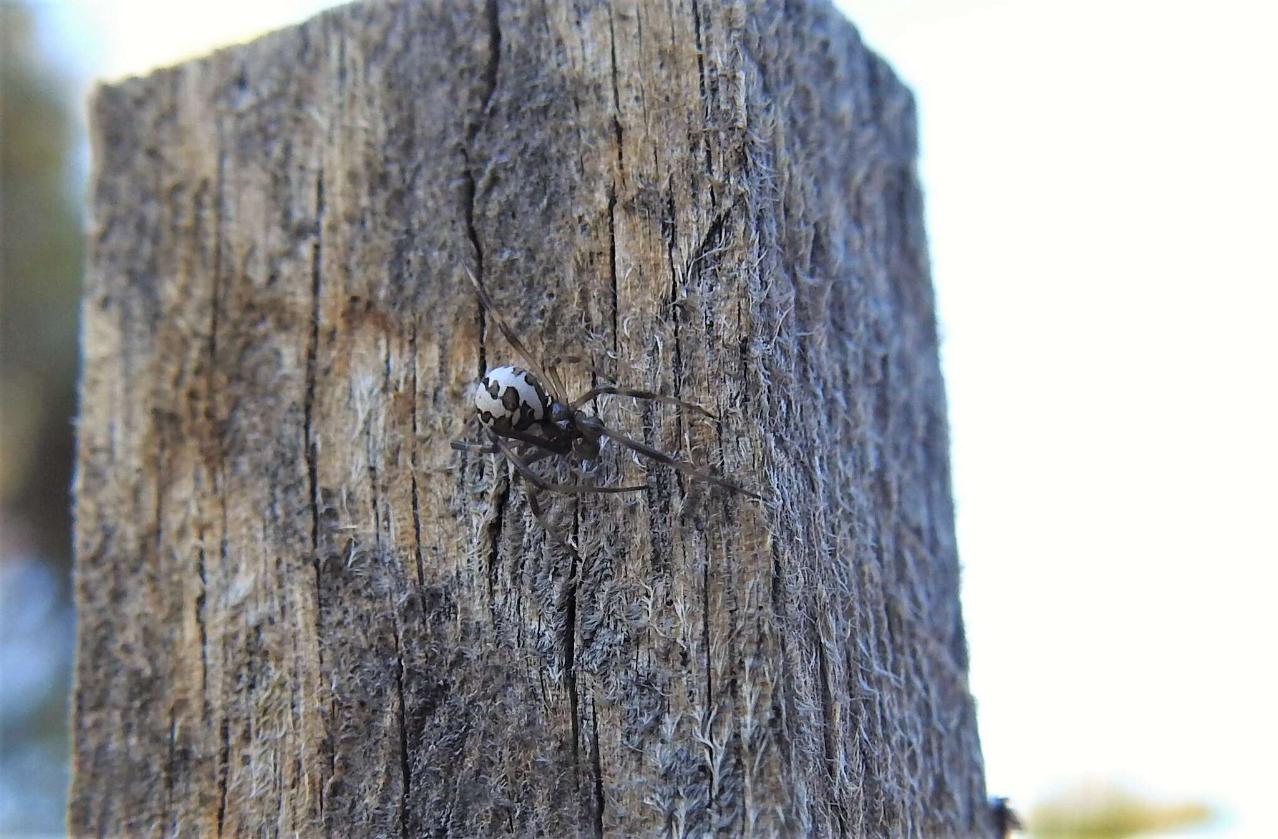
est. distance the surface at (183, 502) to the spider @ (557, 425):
29 mm
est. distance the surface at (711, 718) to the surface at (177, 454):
44 mm
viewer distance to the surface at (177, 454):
85 mm
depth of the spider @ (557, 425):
75 mm
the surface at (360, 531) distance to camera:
76 mm
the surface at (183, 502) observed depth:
83 mm
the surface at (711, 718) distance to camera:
65 mm
